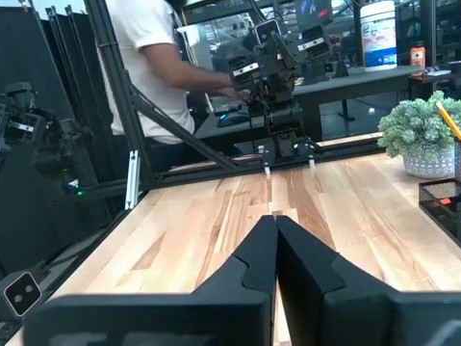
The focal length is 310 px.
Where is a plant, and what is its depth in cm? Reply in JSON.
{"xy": [418, 134], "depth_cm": 50.3}
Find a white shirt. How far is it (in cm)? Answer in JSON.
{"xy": [141, 19], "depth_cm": 97.0}
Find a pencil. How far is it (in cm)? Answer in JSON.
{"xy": [448, 119], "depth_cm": 46.3}
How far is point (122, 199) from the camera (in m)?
0.774
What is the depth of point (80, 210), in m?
2.396
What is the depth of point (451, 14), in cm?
261.8
